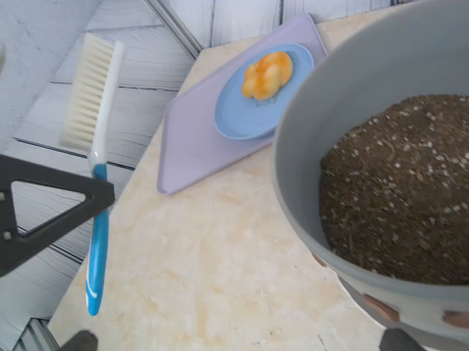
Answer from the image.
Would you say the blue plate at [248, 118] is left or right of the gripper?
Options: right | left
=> right
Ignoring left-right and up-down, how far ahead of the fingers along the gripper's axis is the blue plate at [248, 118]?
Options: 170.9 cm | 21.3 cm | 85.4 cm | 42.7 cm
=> 42.7 cm
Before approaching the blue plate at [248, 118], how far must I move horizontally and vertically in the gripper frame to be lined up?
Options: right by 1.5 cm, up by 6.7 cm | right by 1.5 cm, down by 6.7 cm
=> right by 1.5 cm, down by 6.7 cm
